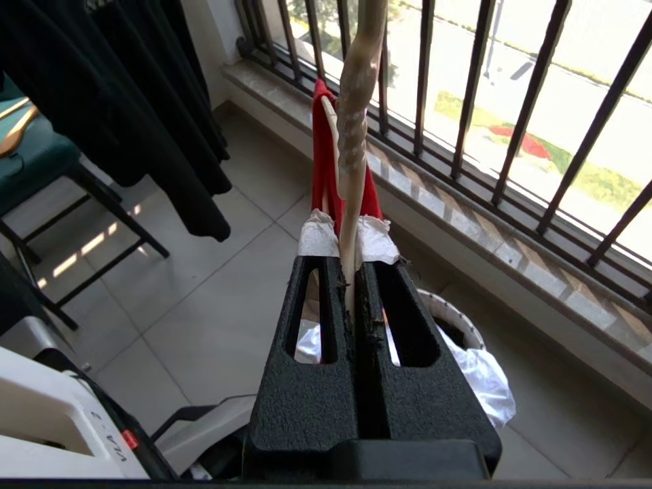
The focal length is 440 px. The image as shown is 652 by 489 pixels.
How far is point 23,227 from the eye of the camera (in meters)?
1.820

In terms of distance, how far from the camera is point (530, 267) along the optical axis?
3.569 feet

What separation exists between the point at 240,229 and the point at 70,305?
0.717 meters

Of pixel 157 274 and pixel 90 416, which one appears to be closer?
pixel 90 416

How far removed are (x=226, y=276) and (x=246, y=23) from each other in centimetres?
95.5

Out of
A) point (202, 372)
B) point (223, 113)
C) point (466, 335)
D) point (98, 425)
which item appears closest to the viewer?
point (98, 425)

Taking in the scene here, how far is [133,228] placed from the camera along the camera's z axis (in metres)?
1.500

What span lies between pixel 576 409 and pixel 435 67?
36.90 inches

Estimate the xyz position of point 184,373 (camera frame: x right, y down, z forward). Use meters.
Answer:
(-0.467, 0.423, 1.416)

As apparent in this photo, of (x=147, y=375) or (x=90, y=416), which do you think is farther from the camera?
(x=147, y=375)

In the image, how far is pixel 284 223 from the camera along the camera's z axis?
162.1cm

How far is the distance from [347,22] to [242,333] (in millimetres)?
991

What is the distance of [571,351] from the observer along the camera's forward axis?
45.73 inches

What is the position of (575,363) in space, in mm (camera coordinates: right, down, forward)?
(660, 316, 1181)

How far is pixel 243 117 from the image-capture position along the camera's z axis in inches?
74.84

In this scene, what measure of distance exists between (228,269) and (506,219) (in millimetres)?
943

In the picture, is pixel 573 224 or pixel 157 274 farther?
pixel 157 274

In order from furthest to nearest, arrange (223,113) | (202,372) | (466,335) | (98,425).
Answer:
(223,113)
(202,372)
(466,335)
(98,425)

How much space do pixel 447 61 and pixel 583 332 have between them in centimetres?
70.6

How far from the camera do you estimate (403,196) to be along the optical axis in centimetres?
127.9

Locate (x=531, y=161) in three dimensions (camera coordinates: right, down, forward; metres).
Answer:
(0.466, -0.190, 1.014)

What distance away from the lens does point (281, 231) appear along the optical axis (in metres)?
1.608

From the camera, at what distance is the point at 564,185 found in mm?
914
